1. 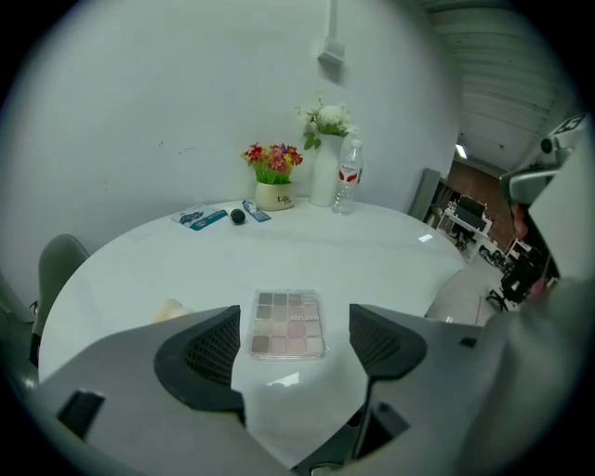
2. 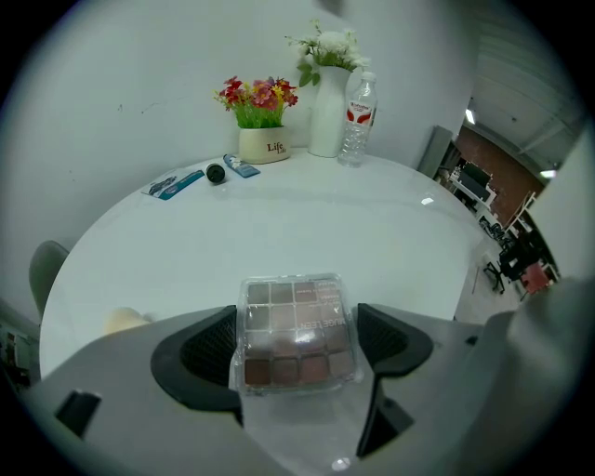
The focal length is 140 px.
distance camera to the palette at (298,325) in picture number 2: 9.8 cm.
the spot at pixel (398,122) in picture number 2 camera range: 41.7 cm.
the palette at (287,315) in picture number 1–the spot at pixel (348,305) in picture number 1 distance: 8.6 cm.
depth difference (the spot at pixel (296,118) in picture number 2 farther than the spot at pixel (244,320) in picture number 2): 21.9 cm.
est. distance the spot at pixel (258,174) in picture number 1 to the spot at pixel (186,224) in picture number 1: 24.0 cm.
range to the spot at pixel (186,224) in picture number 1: 30.8 cm.
